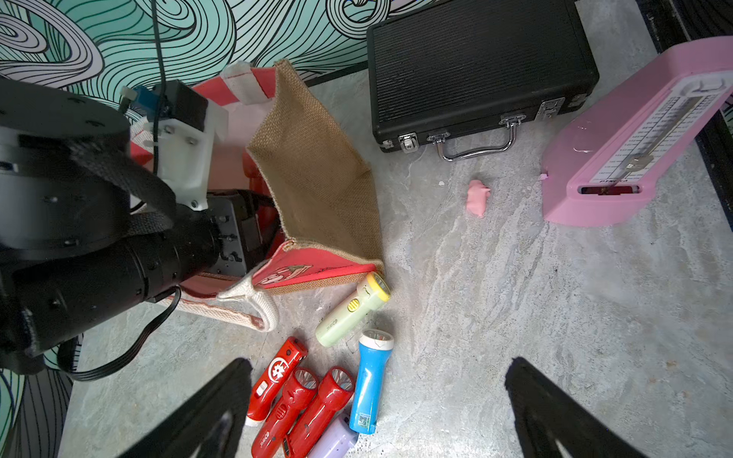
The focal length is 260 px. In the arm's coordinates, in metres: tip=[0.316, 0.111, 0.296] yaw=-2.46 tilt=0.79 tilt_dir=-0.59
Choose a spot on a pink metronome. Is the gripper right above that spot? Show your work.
Pink metronome: pixel (607, 159)
Where the gripper would land: (431, 326)
Offset right in the image ≈ 0.186 m
Offset up in the image ≈ 0.155 m
Image right, in the arm's axes = (cos(yaw), sin(yaw)) = (cos(-2.46), sin(-2.46)) = (-0.777, -0.630)
Image up, in the arm's axes = (-sin(yaw), cos(yaw)) = (0.630, -0.777)
Move = offset right · image right + offset up · image up = 0.186 · (-0.777, -0.630) + 0.155 · (0.630, -0.777) = (-0.047, -0.238) m
Goal = tip + move = (0.316, 0.111) + (-0.047, -0.238) = (0.269, -0.127) m
Length of the move = √((-0.047)² + (-0.238)²) = 0.243 m
Lined up (within 0.02 m)? 0.243 ≥ 0.02, so no
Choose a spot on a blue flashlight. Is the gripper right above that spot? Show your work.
Blue flashlight: pixel (378, 341)
Where the gripper would land: (431, 326)
Offset right in the image ≈ -0.066 m
Offset up in the image ≈ -0.018 m
Image right, in the arm's axes = (cos(yaw), sin(yaw)) = (cos(-2.46), sin(-2.46)) = (-0.777, -0.630)
Image up, in the arm's axes = (-sin(yaw), cos(yaw)) = (0.630, -0.777)
Move = offset right · image right + offset up · image up = -0.066 · (-0.777, -0.630) + (-0.018) · (0.630, -0.777) = (0.040, 0.056) m
Goal = tip + move = (0.316, 0.111) + (0.040, 0.056) = (0.356, 0.167) m
Length of the move = √(0.040² + 0.056²) = 0.069 m
Lined up (within 0.02 m)? 0.069 ≥ 0.02, so no
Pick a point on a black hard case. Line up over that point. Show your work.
Black hard case: pixel (469, 61)
Where the gripper would land: (431, 326)
Offset right in the image ≈ 0.078 m
Offset up in the image ≈ 0.349 m
Image right, in the arm's axes = (cos(yaw), sin(yaw)) = (cos(-2.46), sin(-2.46)) = (-0.777, -0.630)
Image up, in the arm's axes = (-sin(yaw), cos(yaw)) = (0.630, -0.777)
Move = offset right · image right + offset up · image up = 0.078 · (-0.777, -0.630) + 0.349 · (0.630, -0.777) = (0.159, -0.320) m
Goal = tip + move = (0.316, 0.111) + (0.159, -0.320) = (0.475, -0.209) m
Length of the move = √(0.159² + (-0.320)²) = 0.357 m
Already lined up (within 0.02 m)? 0.357 ≥ 0.02, so no
